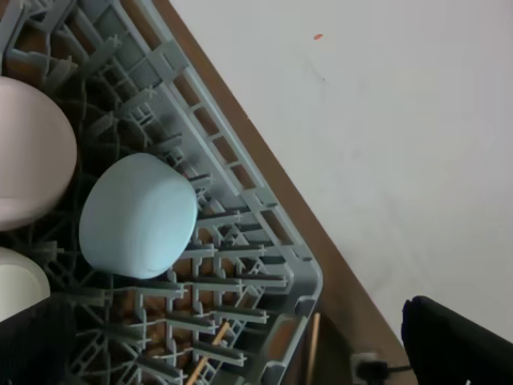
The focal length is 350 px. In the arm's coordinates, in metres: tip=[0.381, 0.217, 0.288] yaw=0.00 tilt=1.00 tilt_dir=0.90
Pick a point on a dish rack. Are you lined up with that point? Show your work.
Dish rack: pixel (236, 293)
Where the gripper would land if it went straight down: (3, 293)
Error right in the picture ≈ 0.277 m
Error up in the picture ≈ 0.000 m
Picture right, in the arm's axes = (cos(yaw), sin(yaw)) = (cos(0.00), sin(0.00)) = (1.000, 0.000)
Picture up, in the arm's axes = (-sin(yaw), cos(yaw)) = (0.000, 1.000)
Move = error right · picture right + error up · picture up = 0.277 · (1.000, 0.000) + 0.000 · (0.000, 1.000) = (0.277, 0.000) m
Goal = tip + move = (0.381, 0.217) + (0.277, 0.000) = (0.658, 0.217) m
Distance to move = √(0.277² + 0.000²) = 0.277 m
Lined up (within 0.02 m)? 0.277 ≥ 0.02, so no
